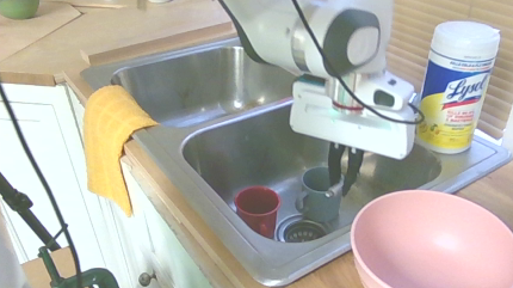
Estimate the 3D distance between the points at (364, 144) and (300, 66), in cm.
18.0
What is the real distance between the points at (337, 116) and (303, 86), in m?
0.072
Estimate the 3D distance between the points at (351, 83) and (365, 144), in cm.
10.3
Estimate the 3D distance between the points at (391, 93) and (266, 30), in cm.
19.1
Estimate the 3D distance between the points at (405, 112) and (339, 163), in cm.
14.4
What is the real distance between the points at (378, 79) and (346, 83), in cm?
4.6
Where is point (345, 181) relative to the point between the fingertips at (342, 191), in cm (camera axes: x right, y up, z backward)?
0.1, 1.8, 2.5
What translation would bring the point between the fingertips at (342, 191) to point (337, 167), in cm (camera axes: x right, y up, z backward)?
-1.3, 4.0, 2.8
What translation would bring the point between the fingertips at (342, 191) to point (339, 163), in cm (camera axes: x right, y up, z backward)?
-1.0, 4.7, 3.4
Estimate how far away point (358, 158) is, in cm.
73.8
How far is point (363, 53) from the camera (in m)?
0.585
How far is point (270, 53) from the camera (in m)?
0.614
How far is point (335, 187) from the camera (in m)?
0.783
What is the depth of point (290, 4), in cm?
58.5
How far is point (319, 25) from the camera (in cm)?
55.1
